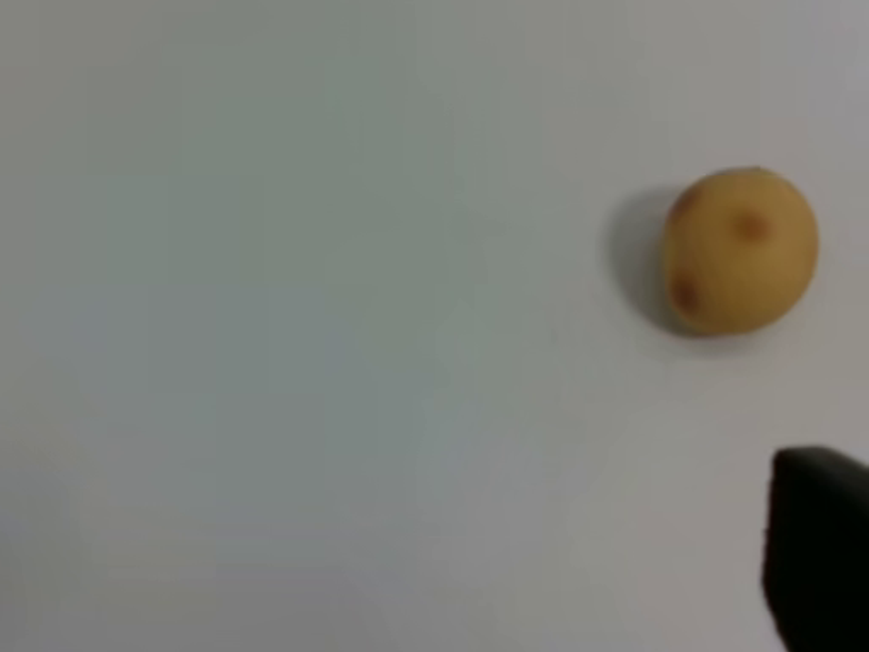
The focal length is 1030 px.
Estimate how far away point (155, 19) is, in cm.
56.4
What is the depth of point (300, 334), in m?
0.457
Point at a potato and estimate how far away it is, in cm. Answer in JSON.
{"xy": [737, 252], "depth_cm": 39.8}
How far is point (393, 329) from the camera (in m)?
0.453
